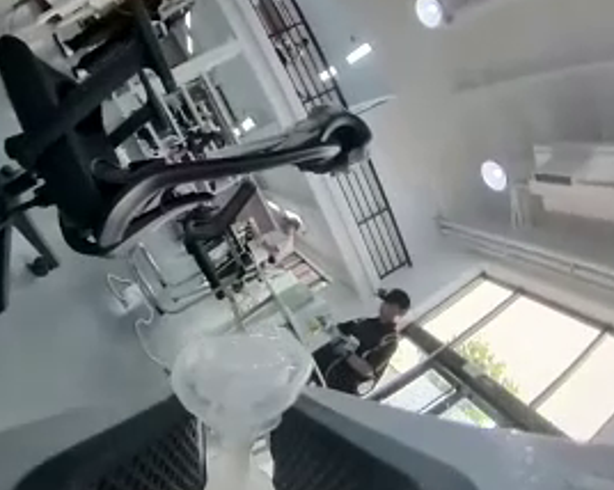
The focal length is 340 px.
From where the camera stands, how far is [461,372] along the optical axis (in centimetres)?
479.1

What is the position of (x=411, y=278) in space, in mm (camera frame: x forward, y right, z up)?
(6712, 2011, -644)

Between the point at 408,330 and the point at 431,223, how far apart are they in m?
2.406

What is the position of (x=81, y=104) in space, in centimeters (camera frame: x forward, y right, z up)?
(54.8, -43.2, 27.5)

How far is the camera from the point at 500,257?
608.7cm

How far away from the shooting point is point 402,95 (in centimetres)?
649.6

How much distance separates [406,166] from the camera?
6755 mm

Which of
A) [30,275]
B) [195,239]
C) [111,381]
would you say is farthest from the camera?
[195,239]

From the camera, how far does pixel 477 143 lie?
647.6 cm

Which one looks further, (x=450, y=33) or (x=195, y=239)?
(x=450, y=33)

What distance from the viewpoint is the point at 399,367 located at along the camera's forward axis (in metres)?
5.444

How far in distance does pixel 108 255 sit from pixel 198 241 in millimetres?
1351

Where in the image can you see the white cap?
(243,378)

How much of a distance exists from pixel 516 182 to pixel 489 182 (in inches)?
18.07

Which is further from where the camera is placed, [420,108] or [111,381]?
[420,108]

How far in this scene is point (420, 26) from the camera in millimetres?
5879

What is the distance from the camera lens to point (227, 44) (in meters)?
5.078

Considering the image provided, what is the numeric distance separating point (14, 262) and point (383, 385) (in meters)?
5.295
